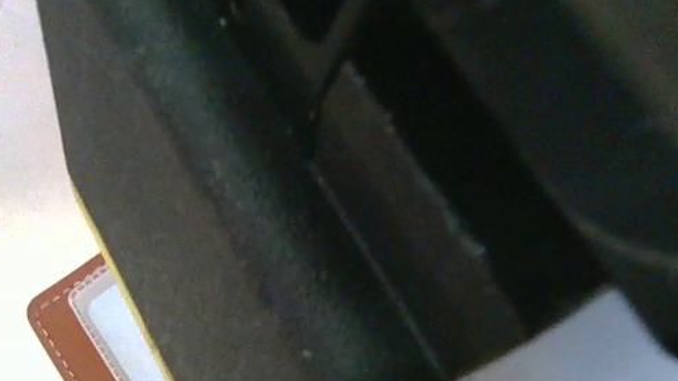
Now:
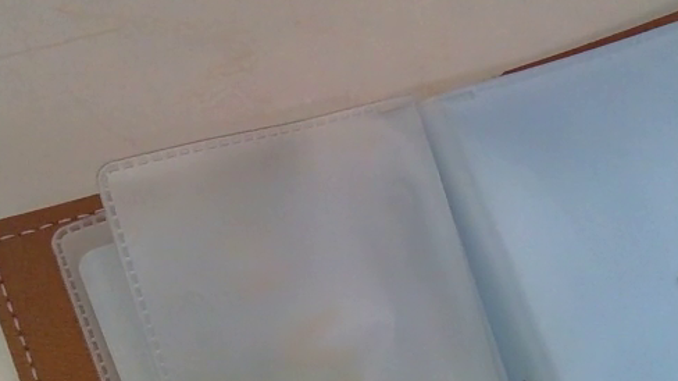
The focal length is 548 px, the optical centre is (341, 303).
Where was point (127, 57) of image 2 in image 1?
out of view
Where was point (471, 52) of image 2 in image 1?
out of view
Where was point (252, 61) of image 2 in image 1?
out of view
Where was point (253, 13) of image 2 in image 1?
out of view
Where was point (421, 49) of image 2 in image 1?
out of view
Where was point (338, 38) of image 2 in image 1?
out of view
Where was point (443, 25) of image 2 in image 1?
out of view
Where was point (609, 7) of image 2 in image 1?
out of view
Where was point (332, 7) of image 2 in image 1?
out of view
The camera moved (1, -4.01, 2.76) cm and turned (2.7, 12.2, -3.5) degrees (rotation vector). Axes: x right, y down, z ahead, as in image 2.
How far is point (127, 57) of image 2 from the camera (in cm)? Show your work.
In image 1: out of view, so can't triangulate
Depth ≈ 10.7 cm
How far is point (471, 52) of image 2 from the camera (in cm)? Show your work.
In image 1: out of view, so can't triangulate
Depth ≈ 11.3 cm
